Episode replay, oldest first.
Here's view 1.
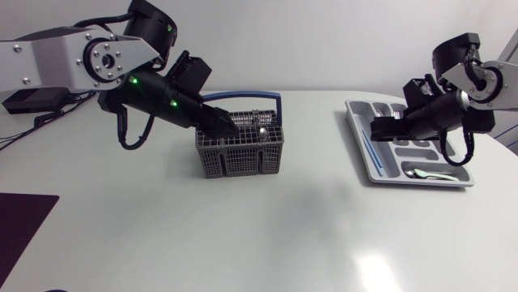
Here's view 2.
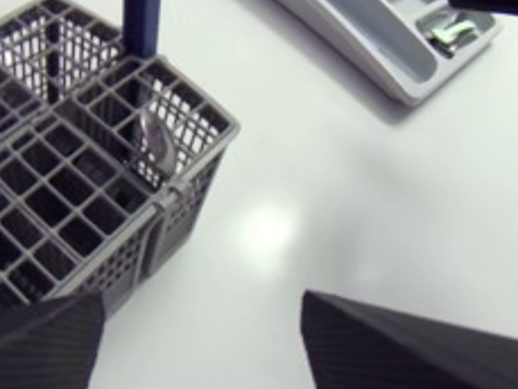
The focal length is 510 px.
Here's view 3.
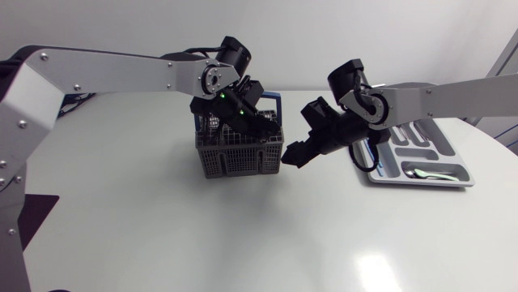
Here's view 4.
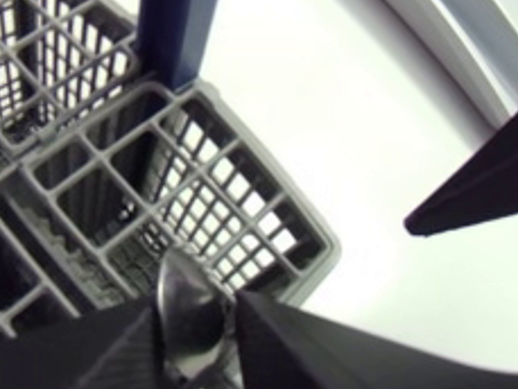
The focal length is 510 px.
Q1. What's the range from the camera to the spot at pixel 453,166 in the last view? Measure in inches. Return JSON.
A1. {"result_in": 13.2}

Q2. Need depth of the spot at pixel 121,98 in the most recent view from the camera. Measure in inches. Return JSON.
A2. {"result_in": 5.2}

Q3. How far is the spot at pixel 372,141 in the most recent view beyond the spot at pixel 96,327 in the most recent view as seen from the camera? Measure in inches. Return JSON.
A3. {"result_in": 9.4}

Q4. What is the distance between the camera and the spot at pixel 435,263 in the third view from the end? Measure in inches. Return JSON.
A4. {"result_in": 15.9}

